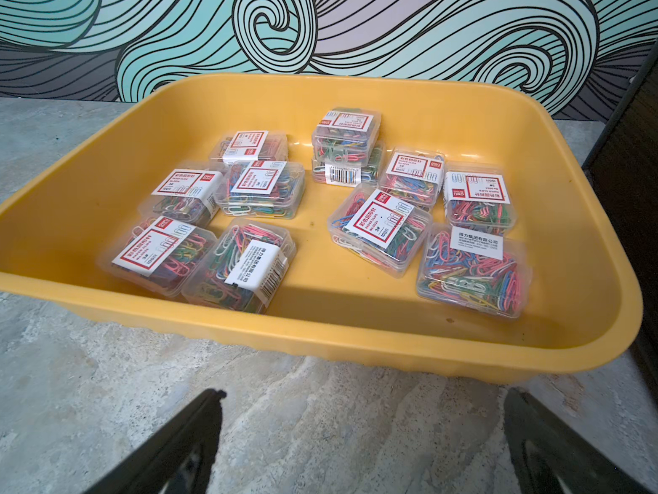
How far does the spot at (151, 46) lie from the point of view of this shot?
The spot at (151, 46) sits 17.6 inches from the camera.

How far is the spot at (561, 224) from where the picture was taken?
Seen from the camera, the spot at (561, 224) lies at a depth of 6.8 inches.

Tell me: the spot at (506, 38) or the spot at (492, 150), which is nearer the camera?
Of the two, the spot at (506, 38) and the spot at (492, 150), the one nearest the camera is the spot at (492, 150).

Looking at this photo, what's the depth of the spot at (381, 433)?
The spot at (381, 433) lies at roughly 6.3 inches from the camera.

What's the distance from my viewpoint to the spot at (600, 176)?
The spot at (600, 176) sits 7.9 inches from the camera.

Range to the spot at (629, 146)?
In this image, the depth of the spot at (629, 146) is roughly 6.8 inches.

